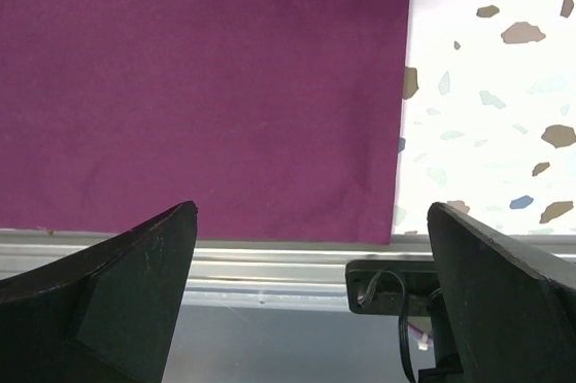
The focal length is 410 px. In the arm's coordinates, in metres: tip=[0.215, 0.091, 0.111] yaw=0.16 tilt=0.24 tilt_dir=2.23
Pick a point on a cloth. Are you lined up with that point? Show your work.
Cloth: pixel (207, 57)
Where the gripper would land: (334, 81)
Offset right in the picture: about -0.072 m
Offset up in the picture: about 0.013 m
Picture right, in the arm's axes = (cos(yaw), sin(yaw)) = (cos(0.16), sin(0.16)) = (0.987, 0.159)
Picture up, in the arm's axes = (-sin(yaw), cos(yaw)) = (-0.159, 0.987)
Move = offset right * picture right + offset up * picture up = -0.072 * (0.987, 0.159) + 0.013 * (-0.159, 0.987) = (-0.073, 0.001) m
Goal = tip + move = (0.215, 0.091) + (-0.073, 0.001) = (0.142, 0.092) m
Distance to move = sqrt((-0.073)^2 + 0.001^2) = 0.073 m
Lined up (within 0.02 m)? 0.073 >= 0.02, so no
